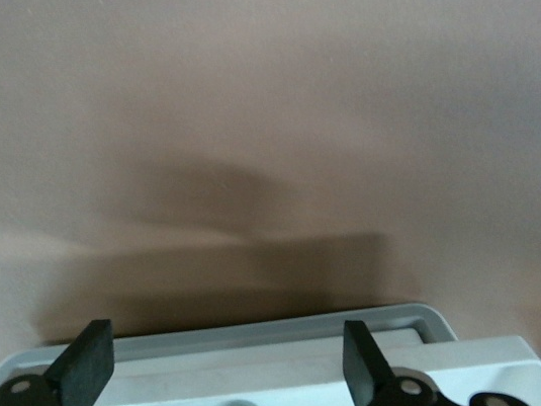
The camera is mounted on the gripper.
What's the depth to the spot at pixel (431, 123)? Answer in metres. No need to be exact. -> 0.19 m
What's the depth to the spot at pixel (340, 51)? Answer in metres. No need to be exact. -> 0.17 m
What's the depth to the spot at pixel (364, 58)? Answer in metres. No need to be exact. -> 0.17 m
